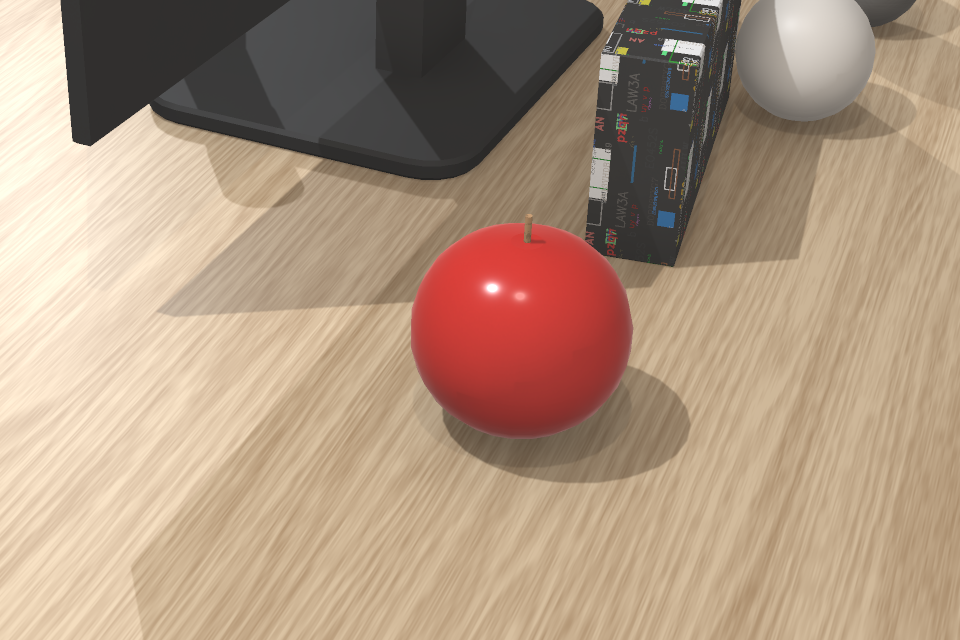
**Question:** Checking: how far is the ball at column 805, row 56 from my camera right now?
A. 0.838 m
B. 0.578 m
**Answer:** A

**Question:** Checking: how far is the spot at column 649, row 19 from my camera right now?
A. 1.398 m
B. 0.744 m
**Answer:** B

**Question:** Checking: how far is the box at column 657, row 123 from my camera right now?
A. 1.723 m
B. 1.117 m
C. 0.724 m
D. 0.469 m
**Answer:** C

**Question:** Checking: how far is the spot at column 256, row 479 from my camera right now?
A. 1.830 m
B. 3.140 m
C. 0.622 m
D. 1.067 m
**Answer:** C

